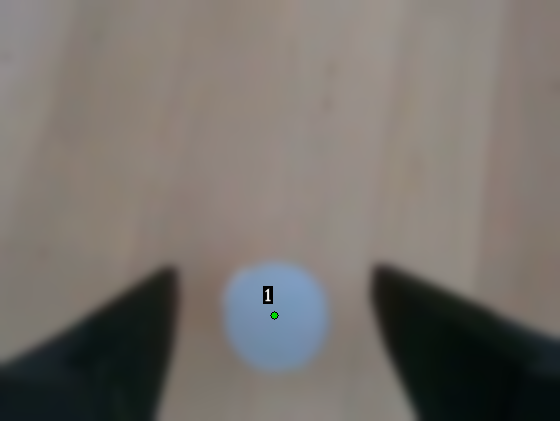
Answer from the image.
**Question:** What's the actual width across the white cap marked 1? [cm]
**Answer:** I'd say 2.6 centimeters.

